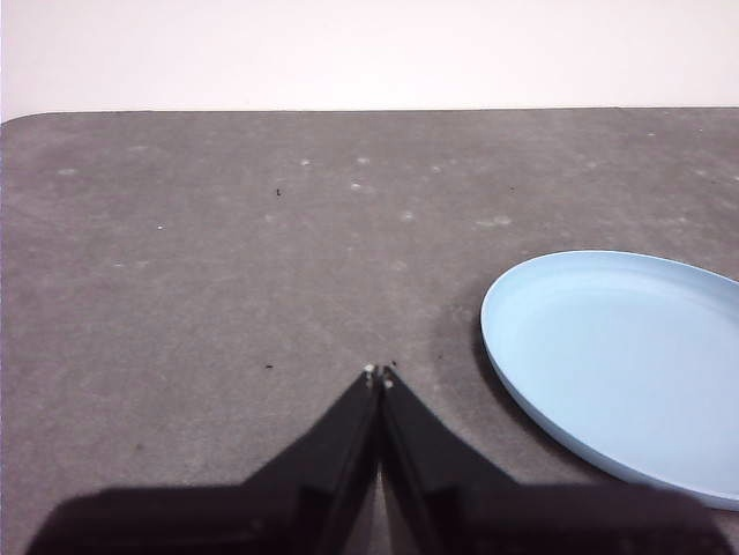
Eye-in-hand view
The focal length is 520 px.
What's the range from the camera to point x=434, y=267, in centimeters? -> 39.5 cm
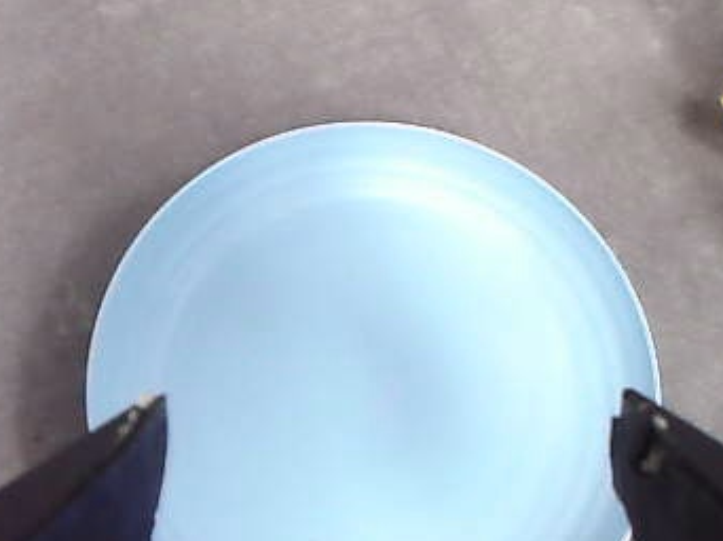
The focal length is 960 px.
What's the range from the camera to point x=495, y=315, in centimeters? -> 37.3 cm
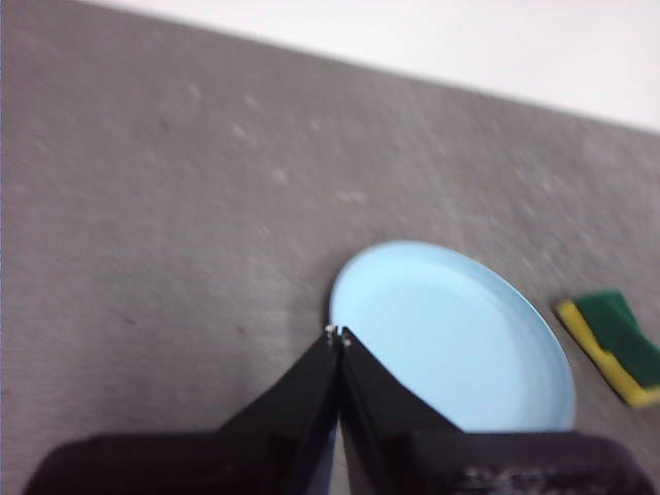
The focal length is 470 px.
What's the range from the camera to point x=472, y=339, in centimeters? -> 39.6 cm
